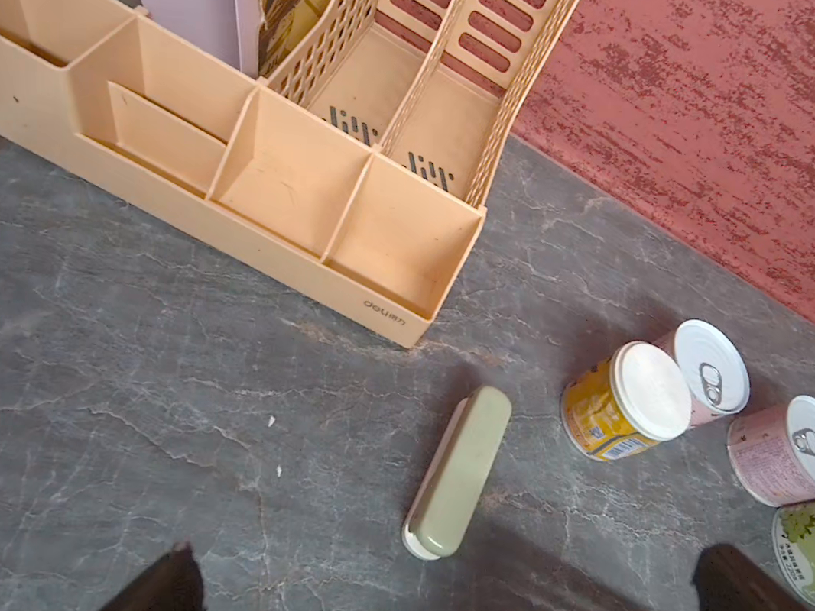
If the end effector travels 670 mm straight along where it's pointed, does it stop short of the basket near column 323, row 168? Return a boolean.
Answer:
false
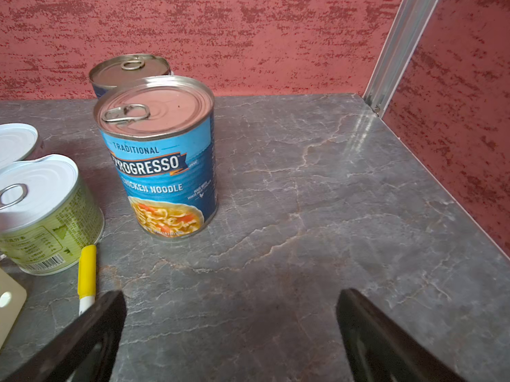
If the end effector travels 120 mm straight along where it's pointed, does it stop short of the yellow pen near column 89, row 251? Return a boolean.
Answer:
false
